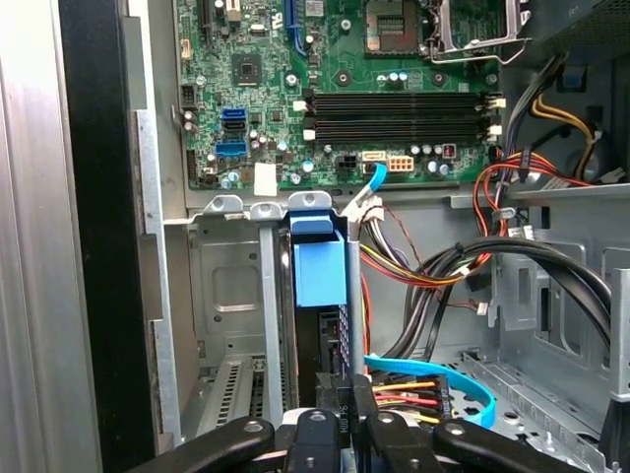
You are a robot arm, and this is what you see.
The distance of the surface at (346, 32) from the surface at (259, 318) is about 23.8 cm.
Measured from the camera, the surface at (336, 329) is 17.2 cm away.
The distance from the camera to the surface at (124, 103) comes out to 13.6 cm.
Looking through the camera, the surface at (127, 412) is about 14.3 cm away.
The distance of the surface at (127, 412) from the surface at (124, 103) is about 11.2 cm.
